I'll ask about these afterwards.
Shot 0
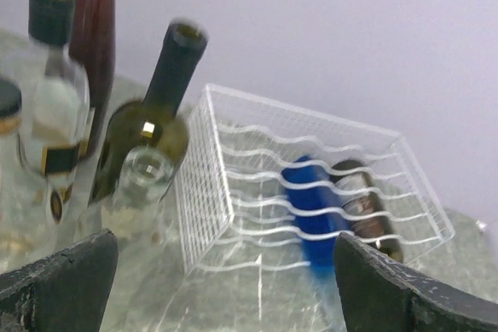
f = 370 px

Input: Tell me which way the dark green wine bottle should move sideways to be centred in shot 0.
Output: Right
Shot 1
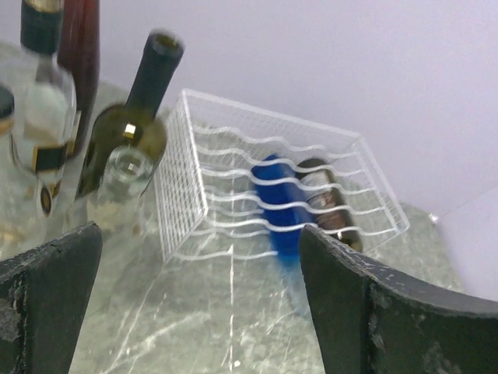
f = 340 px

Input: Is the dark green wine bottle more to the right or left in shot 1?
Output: Left
